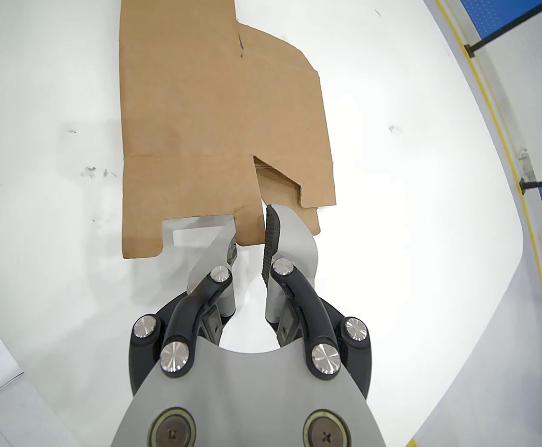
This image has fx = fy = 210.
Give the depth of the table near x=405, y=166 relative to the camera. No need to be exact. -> About 24 cm.
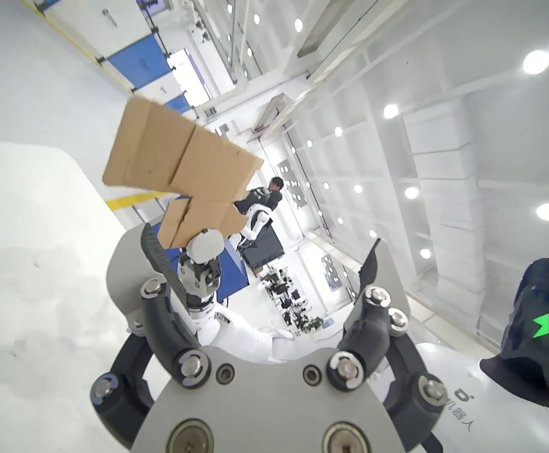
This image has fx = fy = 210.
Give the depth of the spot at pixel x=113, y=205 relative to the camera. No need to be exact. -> About 177 cm.
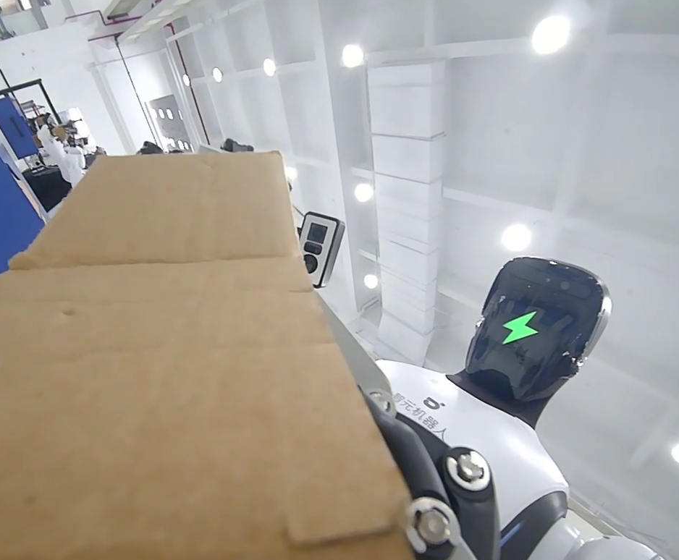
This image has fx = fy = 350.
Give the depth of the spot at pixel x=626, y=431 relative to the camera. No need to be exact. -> About 487 cm.
